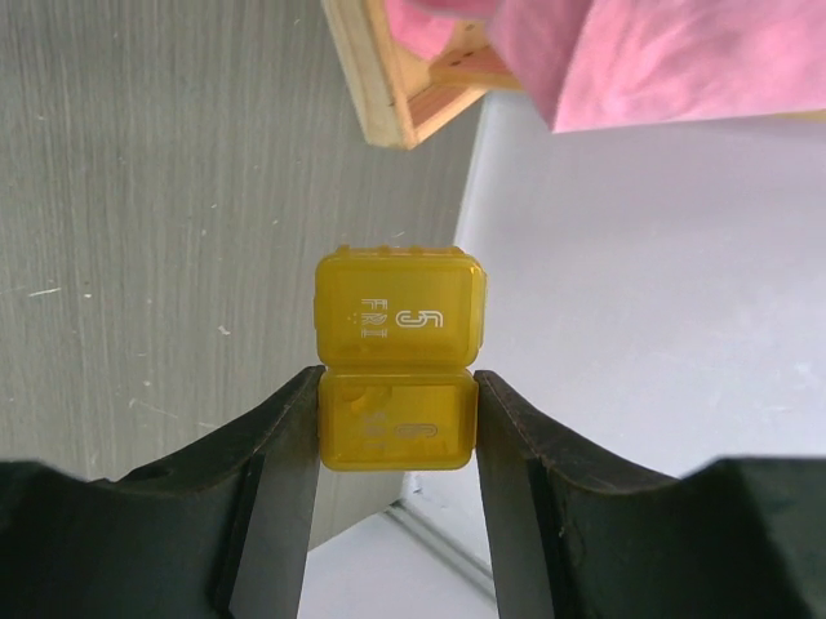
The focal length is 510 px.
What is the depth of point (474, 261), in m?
0.122
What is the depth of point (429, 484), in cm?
76.6
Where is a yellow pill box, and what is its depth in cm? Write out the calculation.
Location: (391, 306)
Edges: (315, 307), (483, 307)
Apparent size = 483 - 315 = 168 px
Actual size ~ 4.0 cm
Distance from the camera = focal length * actual size / apparent size = 510 * 4.0 / 168 = 12.1 cm
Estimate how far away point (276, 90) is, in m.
0.390
